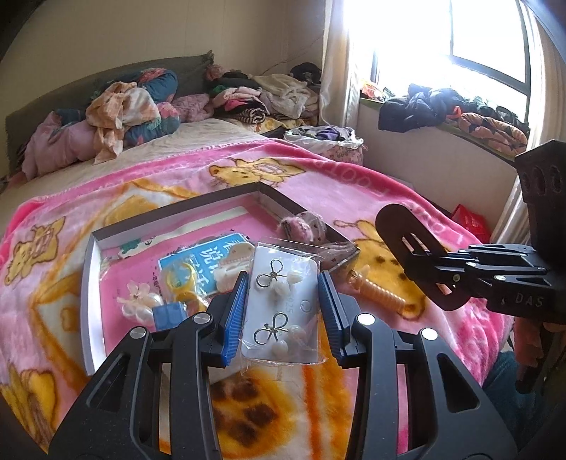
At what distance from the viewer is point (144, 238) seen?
0.28m

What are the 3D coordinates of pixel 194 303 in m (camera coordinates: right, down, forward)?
(-0.086, 0.075, 0.191)

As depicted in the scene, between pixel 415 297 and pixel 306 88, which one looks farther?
pixel 306 88

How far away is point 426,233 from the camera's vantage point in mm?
126

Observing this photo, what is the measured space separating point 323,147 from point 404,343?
4.442 feet

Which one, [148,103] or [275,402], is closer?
[275,402]

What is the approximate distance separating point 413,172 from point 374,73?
138.0 cm

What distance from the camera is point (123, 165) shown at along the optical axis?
620mm

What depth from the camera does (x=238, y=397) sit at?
0.13 metres

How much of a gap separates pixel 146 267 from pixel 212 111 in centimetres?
160.2

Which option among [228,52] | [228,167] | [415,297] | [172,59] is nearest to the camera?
[415,297]

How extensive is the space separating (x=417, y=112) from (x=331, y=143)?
0.70m

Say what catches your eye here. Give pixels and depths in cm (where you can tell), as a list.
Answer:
- white earring card (281, 308): 10.1 cm
- shallow grey box (88, 283)
- orange spiral hair tie (377, 288)

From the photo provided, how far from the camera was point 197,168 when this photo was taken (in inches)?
20.85

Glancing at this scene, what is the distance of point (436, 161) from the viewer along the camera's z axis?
1.21 metres

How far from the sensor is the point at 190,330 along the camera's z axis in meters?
0.07

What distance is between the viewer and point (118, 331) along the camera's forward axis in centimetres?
15.9

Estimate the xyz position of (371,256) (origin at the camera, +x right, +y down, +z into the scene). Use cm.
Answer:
(12.2, 4.2, 28.0)
